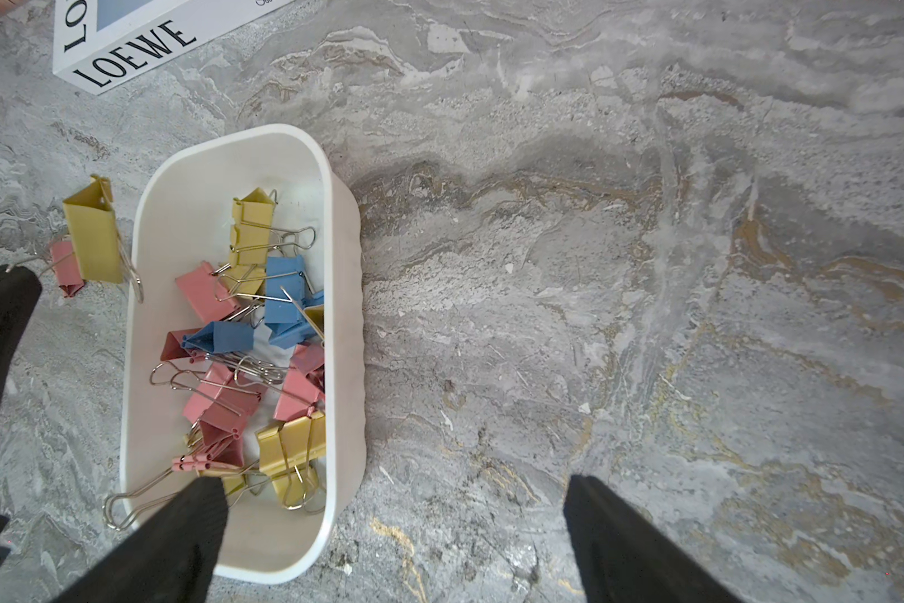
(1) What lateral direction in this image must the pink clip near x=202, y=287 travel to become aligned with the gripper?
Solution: right
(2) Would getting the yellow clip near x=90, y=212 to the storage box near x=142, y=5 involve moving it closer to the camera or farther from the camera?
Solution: farther
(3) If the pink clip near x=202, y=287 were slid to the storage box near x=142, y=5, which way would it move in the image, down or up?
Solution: up
